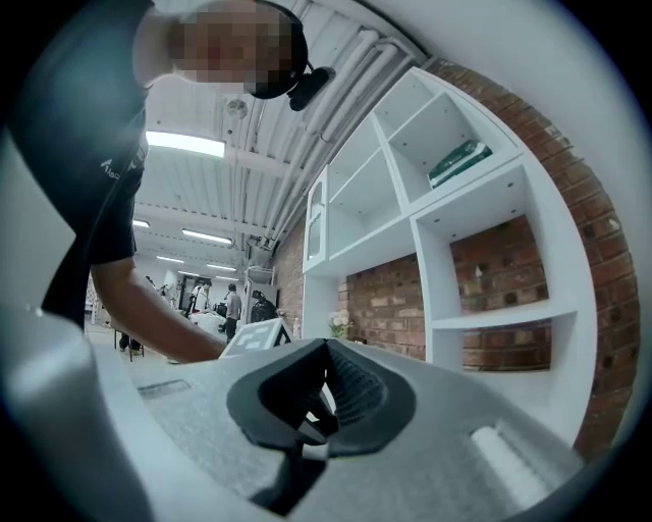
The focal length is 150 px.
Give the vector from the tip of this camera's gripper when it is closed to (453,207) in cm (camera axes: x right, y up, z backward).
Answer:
(28.9, 16.8, -17.0)

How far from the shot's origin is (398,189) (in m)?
0.394

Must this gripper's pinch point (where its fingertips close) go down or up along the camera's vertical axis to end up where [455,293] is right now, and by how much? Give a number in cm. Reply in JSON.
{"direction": "down", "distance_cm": 4.7}

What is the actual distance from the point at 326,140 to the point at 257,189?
1631mm

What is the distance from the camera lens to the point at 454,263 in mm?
483

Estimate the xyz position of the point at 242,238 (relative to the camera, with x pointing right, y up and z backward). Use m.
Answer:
(-2.229, 0.555, -3.765)

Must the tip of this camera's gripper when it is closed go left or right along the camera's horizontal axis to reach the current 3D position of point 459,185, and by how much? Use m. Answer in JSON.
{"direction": "right", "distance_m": 0.279}

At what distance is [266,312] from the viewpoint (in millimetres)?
1658

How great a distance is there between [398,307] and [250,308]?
8.303 feet

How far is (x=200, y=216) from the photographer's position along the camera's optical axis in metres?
2.859

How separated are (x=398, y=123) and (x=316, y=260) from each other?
83.5 centimetres

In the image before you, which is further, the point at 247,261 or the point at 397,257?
the point at 247,261

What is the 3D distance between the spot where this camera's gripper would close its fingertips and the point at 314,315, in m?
0.843

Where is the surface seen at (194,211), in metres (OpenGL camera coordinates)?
(-2.995, 1.068, -2.750)

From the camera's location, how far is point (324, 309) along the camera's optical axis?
937 mm

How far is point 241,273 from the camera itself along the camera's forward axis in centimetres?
464.3

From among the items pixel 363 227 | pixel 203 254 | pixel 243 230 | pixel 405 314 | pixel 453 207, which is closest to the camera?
pixel 453 207

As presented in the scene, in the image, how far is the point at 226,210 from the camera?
2.840 meters

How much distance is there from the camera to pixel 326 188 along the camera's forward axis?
0.846m

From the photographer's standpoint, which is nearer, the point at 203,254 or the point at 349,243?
the point at 349,243

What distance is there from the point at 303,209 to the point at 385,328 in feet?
7.044

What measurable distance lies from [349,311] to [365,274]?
26.8 centimetres

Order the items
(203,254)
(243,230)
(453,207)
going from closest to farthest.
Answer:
(453,207), (243,230), (203,254)

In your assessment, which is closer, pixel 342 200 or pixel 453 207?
pixel 453 207

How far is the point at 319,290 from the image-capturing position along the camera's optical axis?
3.139 feet

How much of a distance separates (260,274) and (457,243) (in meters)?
3.722

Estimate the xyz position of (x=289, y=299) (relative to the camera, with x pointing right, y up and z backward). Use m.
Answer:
(-0.556, -0.600, -2.219)
